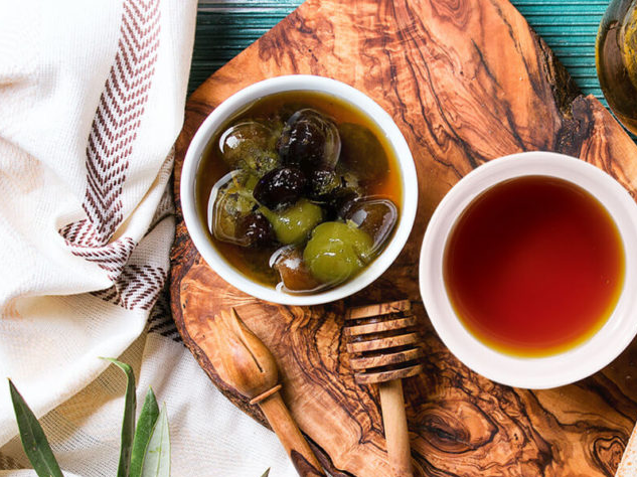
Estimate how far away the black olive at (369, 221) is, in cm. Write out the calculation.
Endpoints: (354, 202), (388, 239)
Physical size: about 2.1 cm
Apparent size = sqrt((388 - 354)^2 + (239 - 202)^2) = 50 px
Focal length: about 1560 px
Distance from the camera = focal length * physical size / apparent size = 1560 * 2.1 / 50 = 65.5 cm
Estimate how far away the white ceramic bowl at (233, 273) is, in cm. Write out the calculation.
Endpoints: (178, 189), (418, 189)
Physical size: about 9.7 cm
Apparent size = 418 - 178 = 240 px
Distance from the camera = focal length * physical size / apparent size = 1560 * 9.7 / 240 = 63.0 cm
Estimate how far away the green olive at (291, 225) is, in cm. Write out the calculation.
Endpoints: (261, 211), (323, 211)
Physical size: about 2.5 cm
Apparent size = 323 - 261 = 62 px
Distance from the camera = focal length * physical size / apparent size = 1560 * 2.5 / 62 = 62.9 cm
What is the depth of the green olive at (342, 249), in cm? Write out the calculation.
Endpoints: (302, 253), (372, 253)
Physical size: about 2.8 cm
Apparent size = 372 - 302 = 70 px
Distance from the camera = focal length * physical size / apparent size = 1560 * 2.8 / 70 = 62.4 cm
